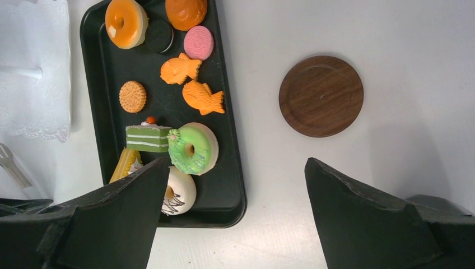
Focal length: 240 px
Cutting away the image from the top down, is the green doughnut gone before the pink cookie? No
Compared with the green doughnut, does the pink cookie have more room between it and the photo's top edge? No
